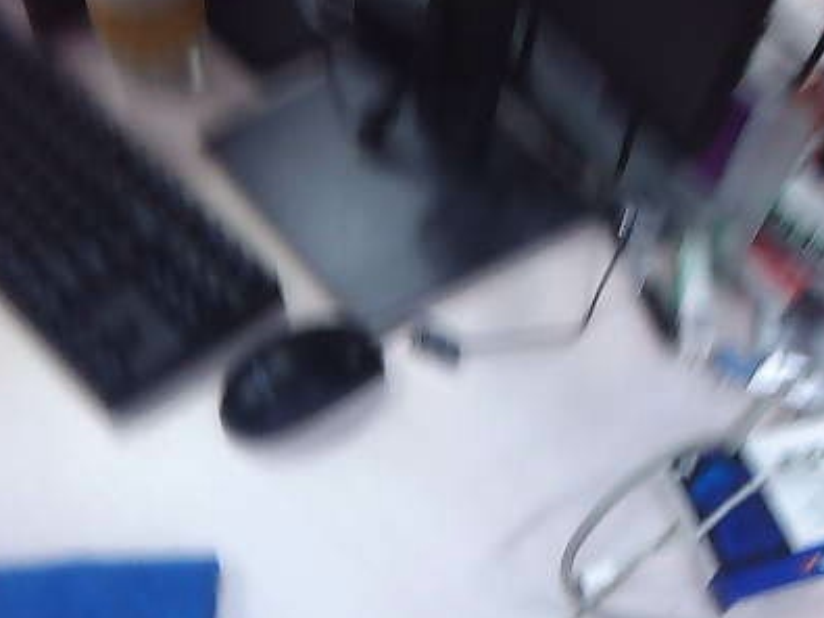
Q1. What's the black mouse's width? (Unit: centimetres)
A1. 5.8

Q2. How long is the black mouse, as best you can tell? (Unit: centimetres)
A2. 10.8

